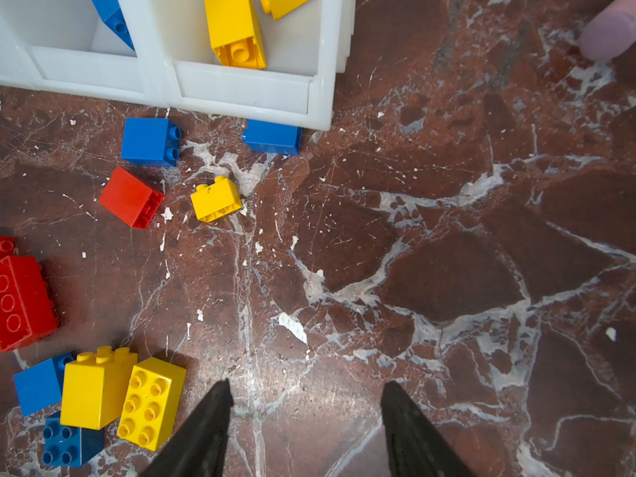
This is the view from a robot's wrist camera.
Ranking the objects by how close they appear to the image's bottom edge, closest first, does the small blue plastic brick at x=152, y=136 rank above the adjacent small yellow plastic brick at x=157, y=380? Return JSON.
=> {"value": "no"}
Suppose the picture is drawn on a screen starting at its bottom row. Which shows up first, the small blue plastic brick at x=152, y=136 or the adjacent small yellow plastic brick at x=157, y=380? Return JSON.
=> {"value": "the adjacent small yellow plastic brick"}
